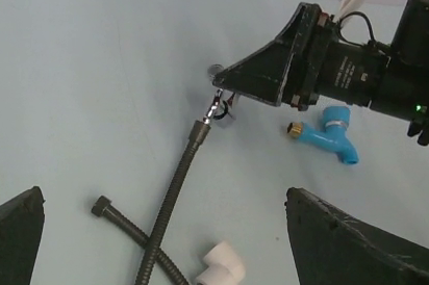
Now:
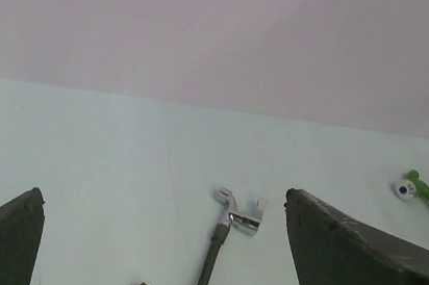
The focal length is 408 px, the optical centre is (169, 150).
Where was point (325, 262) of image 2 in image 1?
on the gripper
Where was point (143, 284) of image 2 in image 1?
[102, 197]
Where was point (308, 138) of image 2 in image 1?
[279, 16]
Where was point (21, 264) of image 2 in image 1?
on the gripper
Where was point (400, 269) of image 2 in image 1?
on the gripper
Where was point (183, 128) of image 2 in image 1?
[135, 12]
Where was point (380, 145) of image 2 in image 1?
[357, 18]
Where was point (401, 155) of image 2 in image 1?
[378, 29]
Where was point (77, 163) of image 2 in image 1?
[9, 63]
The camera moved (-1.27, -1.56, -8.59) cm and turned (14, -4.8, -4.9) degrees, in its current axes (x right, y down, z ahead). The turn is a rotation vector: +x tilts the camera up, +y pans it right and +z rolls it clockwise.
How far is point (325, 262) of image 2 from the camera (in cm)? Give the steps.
Match in image 1: it moves with the camera, so can't triangulate
Estimated depth ≈ 11.4 cm
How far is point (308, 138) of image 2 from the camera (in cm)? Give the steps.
Match in image 1: (279, 16)
Lens distortion: small
With the camera's turn undone = (279, 16) rotated by (-14, 4.8, 4.9) degrees = (317, 129)
Shift in x = 317 − 308 = 9 px, too small to triangulate
Estimated depth ≈ 81.9 cm
